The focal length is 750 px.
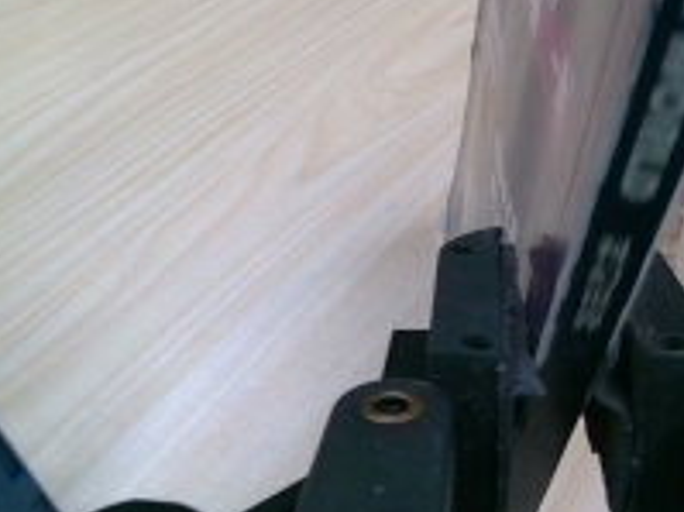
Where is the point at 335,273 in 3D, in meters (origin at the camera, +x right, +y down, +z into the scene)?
(-0.001, 0.007, 0.306)

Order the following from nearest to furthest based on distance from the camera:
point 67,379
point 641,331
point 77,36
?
point 641,331 → point 67,379 → point 77,36

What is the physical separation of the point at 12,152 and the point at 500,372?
1.069ft

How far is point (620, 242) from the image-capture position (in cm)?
6.5

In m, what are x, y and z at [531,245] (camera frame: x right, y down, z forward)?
(0.022, -0.001, 0.086)

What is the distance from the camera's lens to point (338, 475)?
64 millimetres

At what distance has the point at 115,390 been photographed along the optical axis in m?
0.27

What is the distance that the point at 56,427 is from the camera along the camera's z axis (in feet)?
0.87

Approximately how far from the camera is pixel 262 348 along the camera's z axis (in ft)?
0.93

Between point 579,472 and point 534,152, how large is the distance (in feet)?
0.61

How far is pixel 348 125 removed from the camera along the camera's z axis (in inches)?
14.45

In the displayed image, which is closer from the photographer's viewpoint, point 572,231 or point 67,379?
point 572,231

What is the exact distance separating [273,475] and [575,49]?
0.673 feet

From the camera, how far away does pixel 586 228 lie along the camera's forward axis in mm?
65

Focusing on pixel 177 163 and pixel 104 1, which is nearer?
pixel 177 163

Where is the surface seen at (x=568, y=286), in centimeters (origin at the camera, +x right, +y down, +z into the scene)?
(2.2, 0.3, 7.0)

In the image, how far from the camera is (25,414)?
0.27 metres

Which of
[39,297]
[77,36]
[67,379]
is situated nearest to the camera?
[67,379]

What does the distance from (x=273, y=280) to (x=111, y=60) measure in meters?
0.17

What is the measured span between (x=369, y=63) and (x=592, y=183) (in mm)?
353

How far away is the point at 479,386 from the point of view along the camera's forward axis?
0.08m

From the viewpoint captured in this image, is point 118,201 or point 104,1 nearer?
point 118,201

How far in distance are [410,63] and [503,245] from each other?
31.4cm
